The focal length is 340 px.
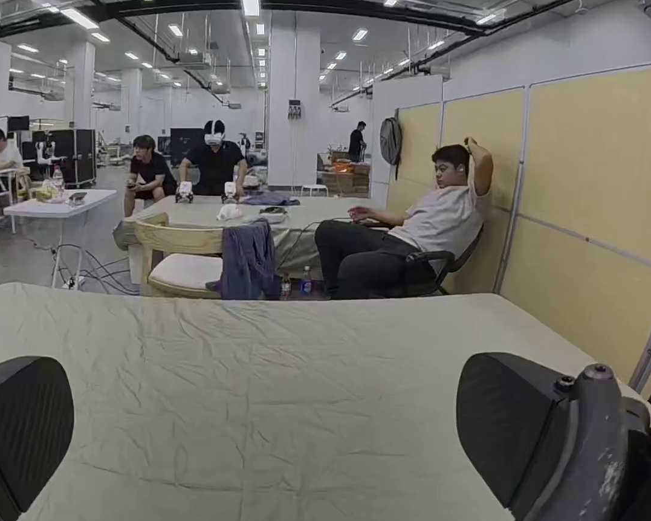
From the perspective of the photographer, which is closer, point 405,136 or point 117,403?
point 117,403

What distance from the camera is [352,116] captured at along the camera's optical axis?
733.2 cm

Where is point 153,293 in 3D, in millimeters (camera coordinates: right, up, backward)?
(-747, -169, -1387)

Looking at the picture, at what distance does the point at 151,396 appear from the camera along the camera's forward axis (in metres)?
0.672

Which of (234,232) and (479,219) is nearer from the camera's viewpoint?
(234,232)

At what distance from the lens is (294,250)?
216.0cm

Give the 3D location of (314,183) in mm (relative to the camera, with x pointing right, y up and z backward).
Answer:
(-217, 1533, -6743)

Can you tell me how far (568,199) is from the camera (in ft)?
4.181

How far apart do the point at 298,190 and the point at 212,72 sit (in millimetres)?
3495

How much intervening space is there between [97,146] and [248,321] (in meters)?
7.083

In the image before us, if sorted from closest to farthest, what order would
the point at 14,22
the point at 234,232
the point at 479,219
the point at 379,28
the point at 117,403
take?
the point at 117,403, the point at 234,232, the point at 479,219, the point at 14,22, the point at 379,28

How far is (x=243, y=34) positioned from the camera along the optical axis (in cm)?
636.3

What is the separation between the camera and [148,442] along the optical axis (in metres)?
0.554

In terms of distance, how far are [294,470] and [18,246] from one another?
3571 millimetres

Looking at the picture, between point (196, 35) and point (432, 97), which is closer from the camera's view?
point (432, 97)

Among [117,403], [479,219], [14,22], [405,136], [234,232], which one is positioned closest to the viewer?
[117,403]

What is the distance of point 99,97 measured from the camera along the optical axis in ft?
19.959

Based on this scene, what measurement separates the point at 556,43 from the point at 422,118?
533.4 cm

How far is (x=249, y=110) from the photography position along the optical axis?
7050 millimetres

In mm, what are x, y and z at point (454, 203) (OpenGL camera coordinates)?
(680, 274, -1718)

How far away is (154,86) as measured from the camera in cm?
647.6

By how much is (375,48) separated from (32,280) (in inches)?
339.88

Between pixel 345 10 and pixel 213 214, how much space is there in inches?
208.53
